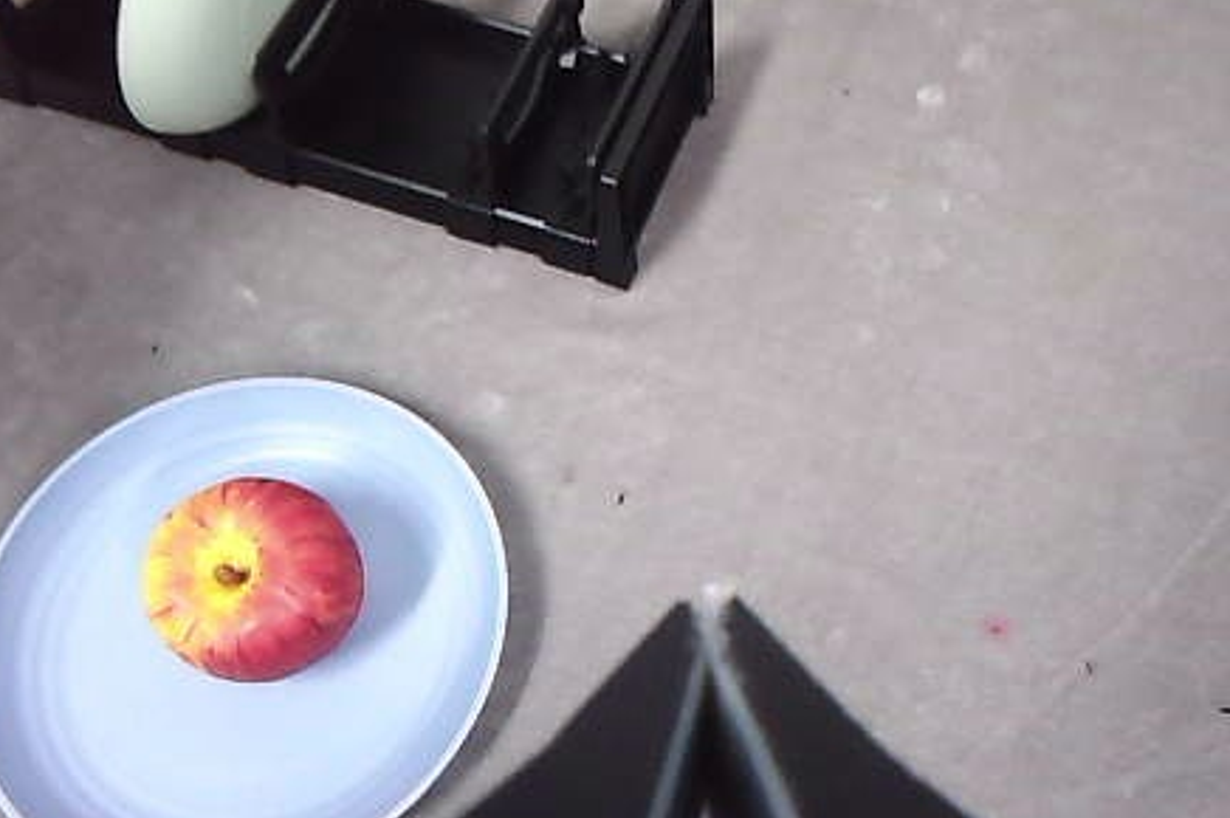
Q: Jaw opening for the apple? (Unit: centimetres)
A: Somewhere near 7.3 cm.
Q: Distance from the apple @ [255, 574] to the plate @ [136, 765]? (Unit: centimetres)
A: Close to 9.6 cm.
